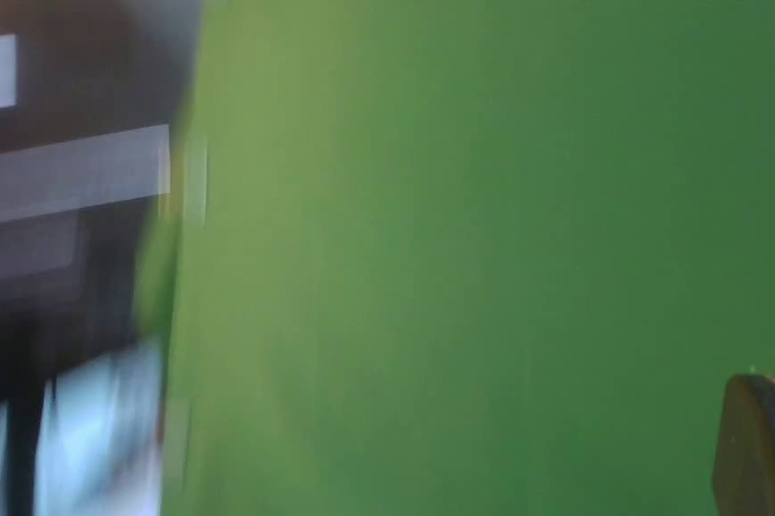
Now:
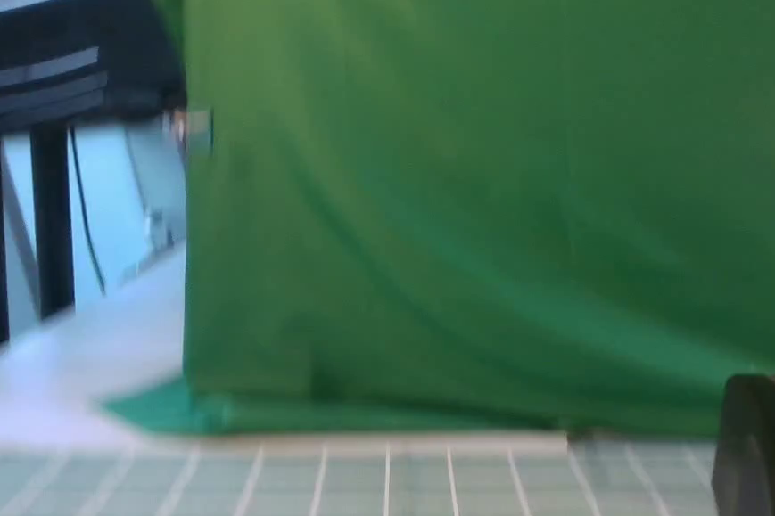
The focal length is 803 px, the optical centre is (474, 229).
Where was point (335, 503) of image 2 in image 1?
out of view
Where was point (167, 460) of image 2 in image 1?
out of view
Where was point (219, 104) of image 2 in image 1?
[198, 469]
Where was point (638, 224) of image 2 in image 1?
out of view
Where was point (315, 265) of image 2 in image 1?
out of view
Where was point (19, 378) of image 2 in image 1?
out of view
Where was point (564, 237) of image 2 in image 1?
out of view
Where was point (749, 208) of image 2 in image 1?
out of view
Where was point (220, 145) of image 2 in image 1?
[196, 509]
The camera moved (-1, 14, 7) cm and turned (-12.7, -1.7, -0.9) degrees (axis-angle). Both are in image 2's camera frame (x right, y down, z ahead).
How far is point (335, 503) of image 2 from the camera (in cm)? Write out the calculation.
In image 1: out of view, so can't triangulate
Depth ≈ 53.9 cm
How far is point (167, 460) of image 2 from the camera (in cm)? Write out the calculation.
In image 1: out of view, so can't triangulate
Depth ≈ 58.9 cm
